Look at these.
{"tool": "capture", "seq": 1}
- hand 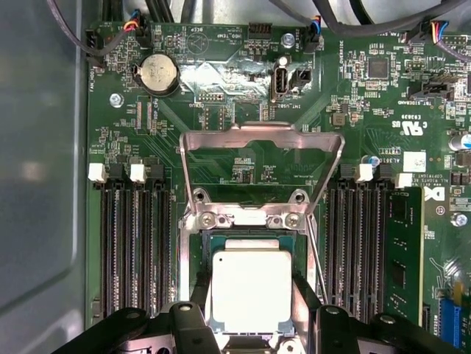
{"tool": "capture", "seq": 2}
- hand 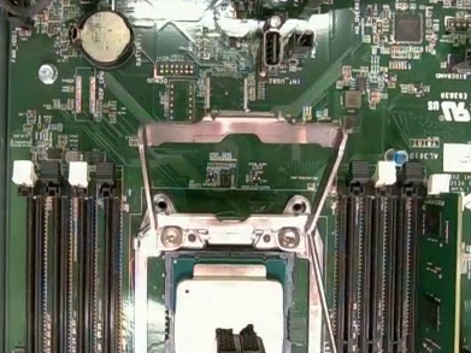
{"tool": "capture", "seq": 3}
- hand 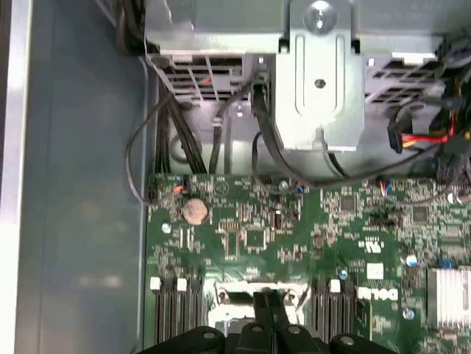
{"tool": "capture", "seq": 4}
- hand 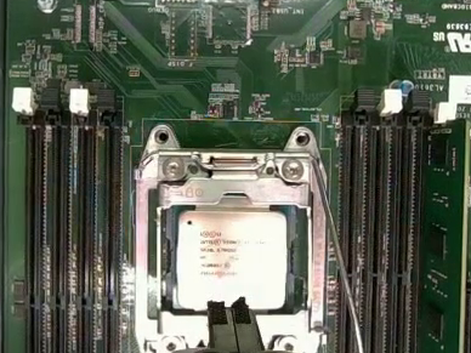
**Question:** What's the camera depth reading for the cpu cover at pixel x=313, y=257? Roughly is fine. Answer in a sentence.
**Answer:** In camera coordinates, the cpu cover at pixel x=313, y=257 has a depth of 20 centimetres.

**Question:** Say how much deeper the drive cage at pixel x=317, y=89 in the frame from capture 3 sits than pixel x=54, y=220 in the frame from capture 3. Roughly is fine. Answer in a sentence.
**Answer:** The camera's distance to the drive cage at pixel x=317, y=89 in the frame from capture 3 is greater than its distance to pixel x=54, y=220 in the frame from capture 3 by 3 centimetres.

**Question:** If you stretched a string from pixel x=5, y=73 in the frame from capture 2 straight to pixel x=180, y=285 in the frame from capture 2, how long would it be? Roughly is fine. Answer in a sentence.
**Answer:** The segment joining pixel x=5, y=73 in the frame from capture 2 and pixel x=180, y=285 in the frame from capture 2 has a length of 11 centimetres.

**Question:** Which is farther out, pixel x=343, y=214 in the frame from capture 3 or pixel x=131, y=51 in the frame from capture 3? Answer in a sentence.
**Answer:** Of pixel x=343, y=214 in the frame from capture 3 and pixel x=131, y=51 in the frame from capture 3, the more remote from the camera is pixel x=343, y=214 in the frame from capture 3.

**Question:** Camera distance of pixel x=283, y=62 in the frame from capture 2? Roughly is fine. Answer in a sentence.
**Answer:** The distance between the lens and pixel x=283, y=62 in the frame from capture 2 is 20 centimetres.

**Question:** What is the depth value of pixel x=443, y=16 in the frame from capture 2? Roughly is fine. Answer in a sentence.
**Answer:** The estimated depth of pixel x=443, y=16 in the frame from capture 2 from the camera is 20 centimetres.

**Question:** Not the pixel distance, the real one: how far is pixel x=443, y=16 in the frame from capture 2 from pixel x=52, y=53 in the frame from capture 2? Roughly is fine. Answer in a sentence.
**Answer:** A straight line from pixel x=443, y=16 in the frame from capture 2 to pixel x=52, y=53 in the frame from capture 2 would be 16 centimetres long.

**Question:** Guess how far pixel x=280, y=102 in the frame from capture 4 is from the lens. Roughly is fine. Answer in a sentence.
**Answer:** The camera is separated from pixel x=280, y=102 in the frame from capture 4 by 19 centimetres.

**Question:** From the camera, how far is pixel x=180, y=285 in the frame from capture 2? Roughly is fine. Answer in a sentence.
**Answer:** The estimated depth of pixel x=180, y=285 in the frame from capture 2 from the camera is 18 centimetres.

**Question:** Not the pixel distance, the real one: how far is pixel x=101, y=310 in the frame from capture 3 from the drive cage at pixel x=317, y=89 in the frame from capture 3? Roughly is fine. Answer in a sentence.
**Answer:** The actual distance between pixel x=101, y=310 in the frame from capture 3 and the drive cage at pixel x=317, y=89 in the frame from capture 3 is close to 17 centimetres.

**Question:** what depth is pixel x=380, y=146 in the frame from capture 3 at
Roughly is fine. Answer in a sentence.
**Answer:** The distance between the lens and pixel x=380, y=146 in the frame from capture 3 is 25 centimetres.

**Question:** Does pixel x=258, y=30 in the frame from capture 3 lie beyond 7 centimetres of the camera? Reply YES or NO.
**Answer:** YES.

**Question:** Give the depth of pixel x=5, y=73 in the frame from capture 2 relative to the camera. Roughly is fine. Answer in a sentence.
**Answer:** Measured from the camera, pixel x=5, y=73 in the frame from capture 2 is 19 centimetres away.

